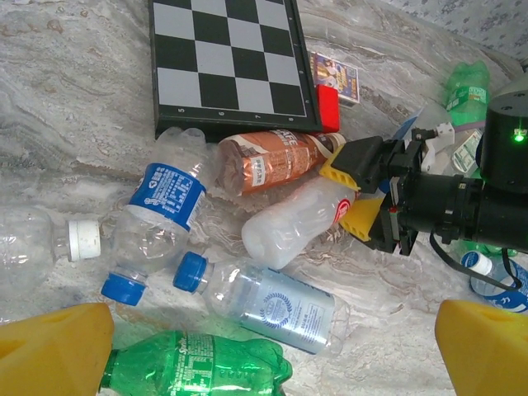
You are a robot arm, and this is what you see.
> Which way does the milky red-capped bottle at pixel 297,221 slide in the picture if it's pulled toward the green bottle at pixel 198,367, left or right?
left
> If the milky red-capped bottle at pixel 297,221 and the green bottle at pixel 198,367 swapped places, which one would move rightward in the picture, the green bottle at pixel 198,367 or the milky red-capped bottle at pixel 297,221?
the green bottle
